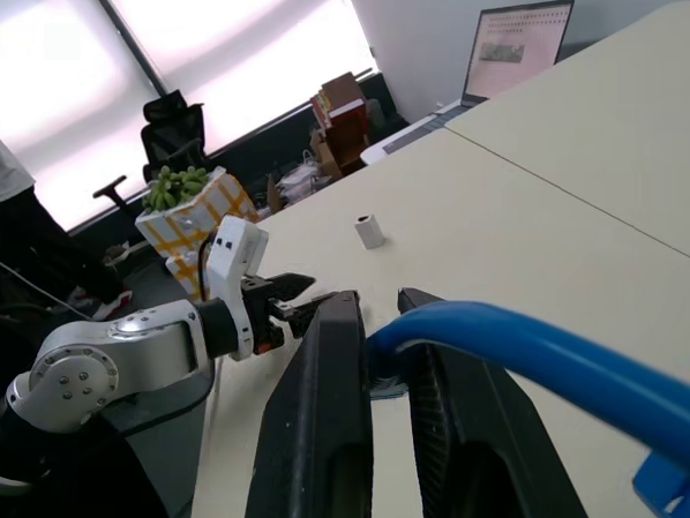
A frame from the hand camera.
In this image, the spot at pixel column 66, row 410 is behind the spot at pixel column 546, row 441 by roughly 23.8 centimetres.
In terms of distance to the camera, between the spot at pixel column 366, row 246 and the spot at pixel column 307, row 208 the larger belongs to the spot at pixel column 307, row 208.
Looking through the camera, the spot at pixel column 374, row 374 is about 8.1 centimetres away.
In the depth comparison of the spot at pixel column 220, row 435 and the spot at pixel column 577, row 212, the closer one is the spot at pixel column 220, row 435.
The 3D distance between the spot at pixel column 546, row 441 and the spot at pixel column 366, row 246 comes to 49.0 centimetres.
